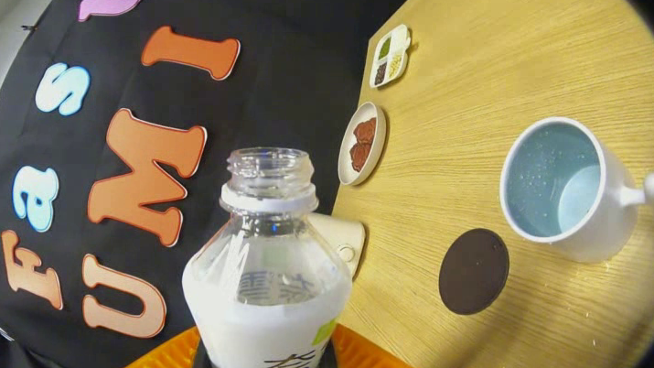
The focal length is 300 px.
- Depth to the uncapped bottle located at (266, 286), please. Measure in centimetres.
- I'd say 8.1 cm.
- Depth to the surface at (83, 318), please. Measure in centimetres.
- I'd say 60.1 cm.
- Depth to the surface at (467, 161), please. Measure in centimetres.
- I'd say 33.3 cm.
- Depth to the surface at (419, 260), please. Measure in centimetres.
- I'd say 36.0 cm.
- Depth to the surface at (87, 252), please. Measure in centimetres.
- I'd say 62.8 cm.
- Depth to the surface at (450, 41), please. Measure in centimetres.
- I'd say 41.4 cm.
